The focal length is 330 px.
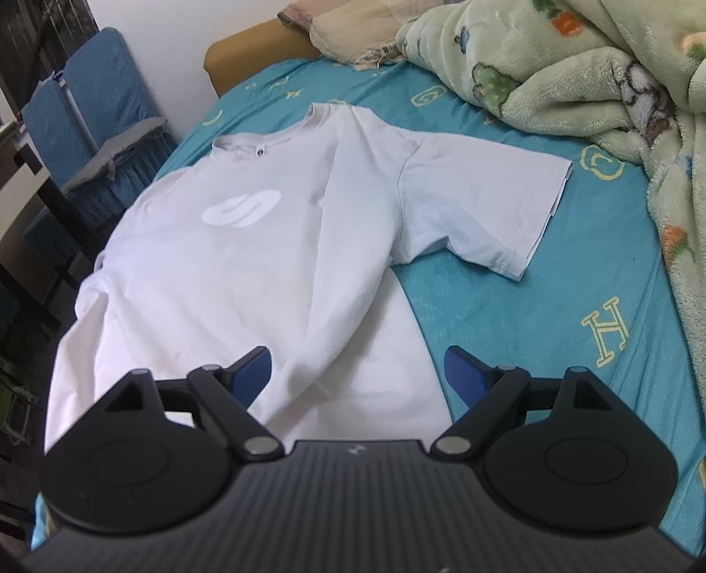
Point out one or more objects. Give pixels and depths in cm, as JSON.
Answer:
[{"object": "green fleece blanket", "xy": [573, 75], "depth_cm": 27.4}, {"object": "white T-shirt", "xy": [247, 265], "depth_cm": 29.2}, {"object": "teal bedsheet", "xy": [595, 273], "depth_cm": 22.8}]

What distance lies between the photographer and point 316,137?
432 mm

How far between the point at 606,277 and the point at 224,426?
0.289m

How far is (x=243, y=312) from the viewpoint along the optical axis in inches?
10.16

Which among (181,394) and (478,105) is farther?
(478,105)

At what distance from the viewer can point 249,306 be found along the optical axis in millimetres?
260

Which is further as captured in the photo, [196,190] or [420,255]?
[196,190]

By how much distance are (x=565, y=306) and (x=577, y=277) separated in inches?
1.23

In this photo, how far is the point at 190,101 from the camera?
1.069m

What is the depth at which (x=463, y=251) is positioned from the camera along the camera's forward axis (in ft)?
0.830

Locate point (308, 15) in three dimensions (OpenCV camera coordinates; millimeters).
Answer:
(-142, -726, 706)

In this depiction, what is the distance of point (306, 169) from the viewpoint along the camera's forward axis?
14.78 inches

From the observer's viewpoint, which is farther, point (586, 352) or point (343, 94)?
point (343, 94)

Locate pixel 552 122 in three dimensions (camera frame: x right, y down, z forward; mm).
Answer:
(240, -188, 326)

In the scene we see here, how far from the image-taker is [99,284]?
345mm

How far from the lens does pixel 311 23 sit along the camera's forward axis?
71.0cm

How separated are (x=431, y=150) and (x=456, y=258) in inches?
6.24

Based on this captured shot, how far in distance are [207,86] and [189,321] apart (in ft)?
3.835
